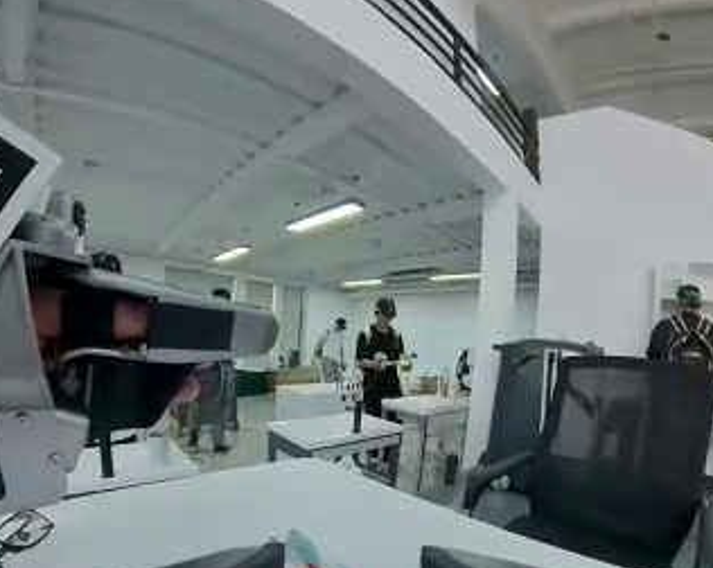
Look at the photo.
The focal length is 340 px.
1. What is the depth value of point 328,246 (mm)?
6077
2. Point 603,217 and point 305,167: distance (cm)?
300.7
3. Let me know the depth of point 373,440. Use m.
1.751
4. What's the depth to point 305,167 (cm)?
320.9
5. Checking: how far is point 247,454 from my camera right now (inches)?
133.7
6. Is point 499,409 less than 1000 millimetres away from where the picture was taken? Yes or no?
no
